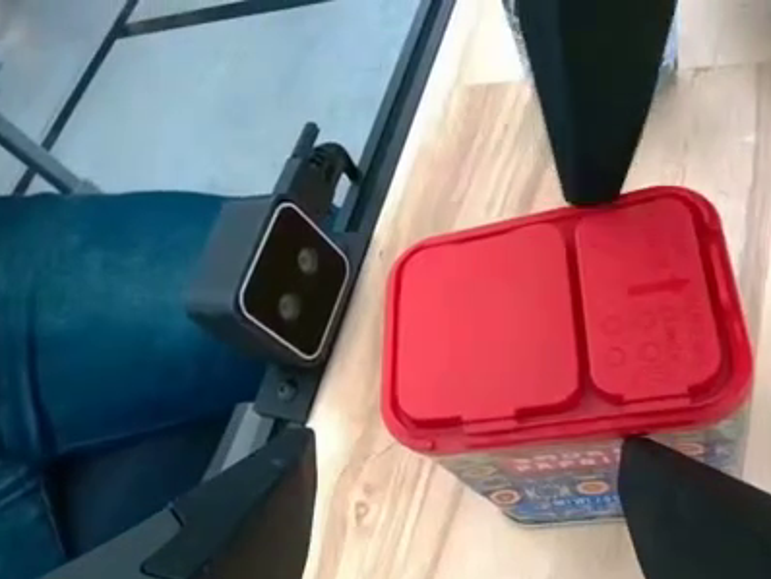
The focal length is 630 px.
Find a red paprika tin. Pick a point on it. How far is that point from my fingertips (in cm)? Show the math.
Where the fingertips would meet: pixel (475, 461), depth ≈ 10.9 cm
Red paprika tin: pixel (568, 345), depth ≈ 11.0 cm
Ahead = object depth - fingertip depth = 11.0 - 10.9 = 0.1 cm
Right of the fingertips ≈ 1.6 cm
Down from the fingertips ≈ -2.0 cm
Distance = √(ahead² + right² + down²) = √(0.1² + 1.6² + (-2.0)²) = 2.6 cm
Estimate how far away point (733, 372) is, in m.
0.100
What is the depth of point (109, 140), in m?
1.796
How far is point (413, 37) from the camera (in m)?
0.294
